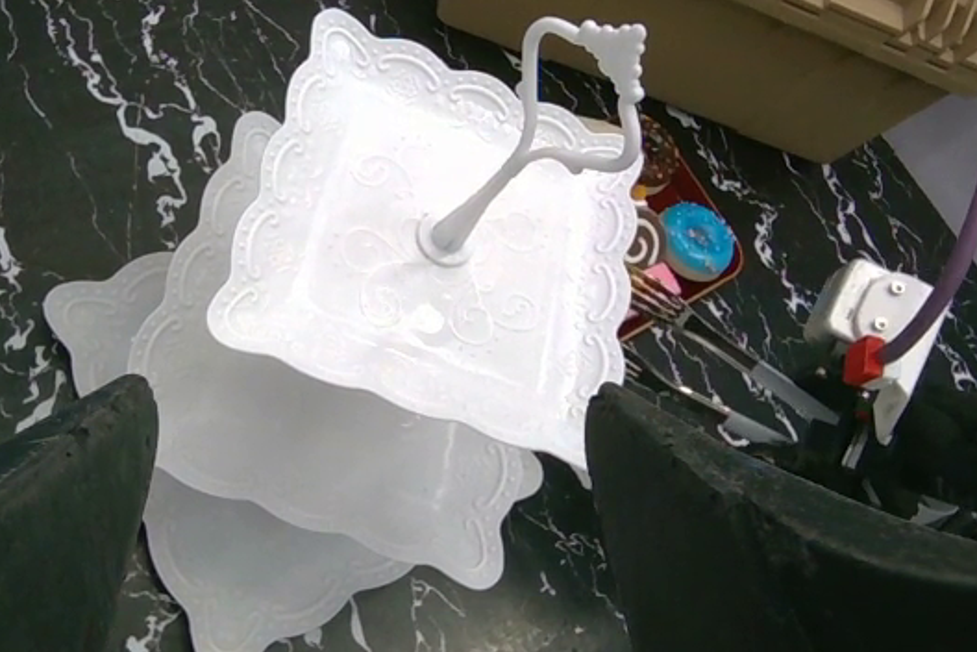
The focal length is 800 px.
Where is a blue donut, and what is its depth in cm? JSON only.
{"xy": [702, 243], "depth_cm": 63.8}
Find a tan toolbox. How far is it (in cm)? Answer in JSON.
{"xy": [833, 12], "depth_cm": 57.1}
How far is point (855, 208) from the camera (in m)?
0.768
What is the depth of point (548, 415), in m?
0.277
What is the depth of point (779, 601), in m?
0.076
